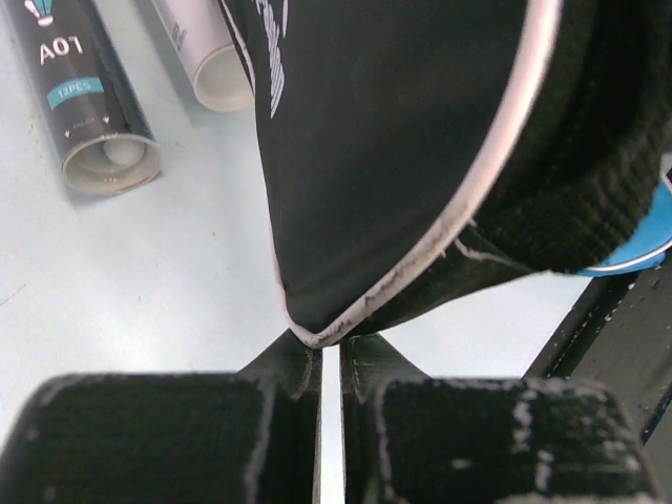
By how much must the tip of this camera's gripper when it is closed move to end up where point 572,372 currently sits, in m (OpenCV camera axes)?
(0.163, 0.063, 0.131)

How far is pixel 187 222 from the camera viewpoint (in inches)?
12.39

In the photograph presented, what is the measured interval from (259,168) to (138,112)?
0.096m

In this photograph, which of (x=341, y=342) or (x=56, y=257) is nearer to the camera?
(x=341, y=342)

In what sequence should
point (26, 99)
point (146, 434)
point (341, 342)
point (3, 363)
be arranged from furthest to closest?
point (26, 99) > point (3, 363) > point (341, 342) > point (146, 434)

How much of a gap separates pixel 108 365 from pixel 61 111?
0.577ft

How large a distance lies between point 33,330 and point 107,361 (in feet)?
0.199

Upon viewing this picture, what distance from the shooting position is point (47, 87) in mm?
282

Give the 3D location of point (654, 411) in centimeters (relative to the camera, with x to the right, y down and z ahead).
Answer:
(21.1, 10.4, 27.2)

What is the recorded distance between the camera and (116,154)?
0.990 feet

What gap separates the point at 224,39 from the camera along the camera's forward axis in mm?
290

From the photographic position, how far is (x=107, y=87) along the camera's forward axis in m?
0.287

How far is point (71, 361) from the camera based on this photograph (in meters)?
0.281

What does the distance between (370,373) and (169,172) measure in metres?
0.300

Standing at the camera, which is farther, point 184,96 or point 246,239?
point 184,96

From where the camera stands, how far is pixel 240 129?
13.37 inches

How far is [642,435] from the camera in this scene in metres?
0.266

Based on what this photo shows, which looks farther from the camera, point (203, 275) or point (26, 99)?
point (26, 99)

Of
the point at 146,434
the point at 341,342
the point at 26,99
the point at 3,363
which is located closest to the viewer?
the point at 146,434

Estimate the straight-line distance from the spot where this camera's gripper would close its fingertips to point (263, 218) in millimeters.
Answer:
181

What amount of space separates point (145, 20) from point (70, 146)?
182 millimetres

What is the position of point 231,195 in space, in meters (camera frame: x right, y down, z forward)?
(-0.085, -0.047, 0.321)

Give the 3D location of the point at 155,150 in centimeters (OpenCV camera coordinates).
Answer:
(-13.8, -7.9, 30.7)

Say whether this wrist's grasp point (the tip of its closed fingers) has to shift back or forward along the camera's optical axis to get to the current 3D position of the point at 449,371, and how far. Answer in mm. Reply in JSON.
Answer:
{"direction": "forward", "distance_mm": 135}

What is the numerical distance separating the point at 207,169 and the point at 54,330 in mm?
161

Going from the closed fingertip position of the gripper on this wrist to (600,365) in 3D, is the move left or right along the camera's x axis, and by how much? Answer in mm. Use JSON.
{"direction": "right", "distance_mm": 182}

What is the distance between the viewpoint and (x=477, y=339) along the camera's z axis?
29.1cm
